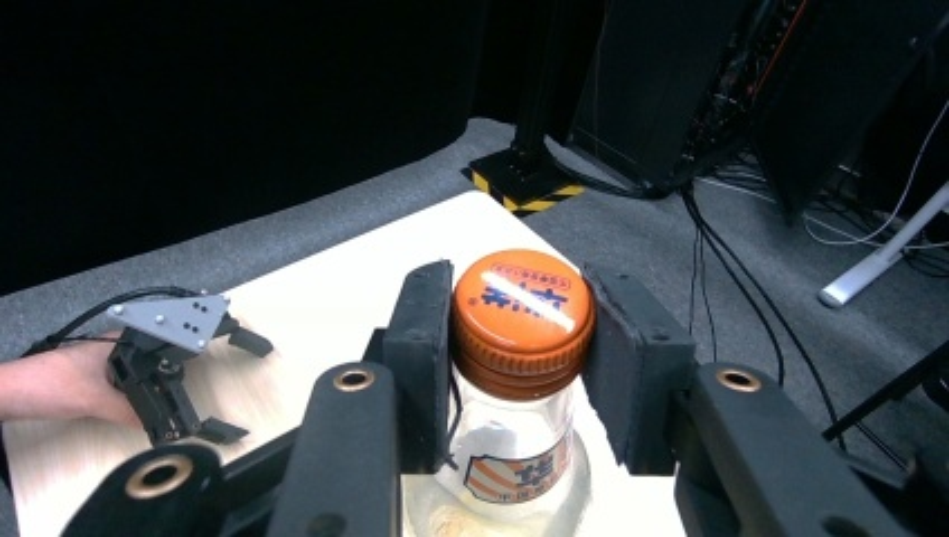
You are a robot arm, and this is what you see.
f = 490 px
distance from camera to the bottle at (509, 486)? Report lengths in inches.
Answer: Roughly 4.1 inches from the viewpoint.
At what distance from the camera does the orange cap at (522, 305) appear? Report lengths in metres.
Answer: Estimated at 0.090 metres.
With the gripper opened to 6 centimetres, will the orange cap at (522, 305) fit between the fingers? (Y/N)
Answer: Y
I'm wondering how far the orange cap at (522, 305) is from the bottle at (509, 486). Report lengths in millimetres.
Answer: Estimated: 42 millimetres.
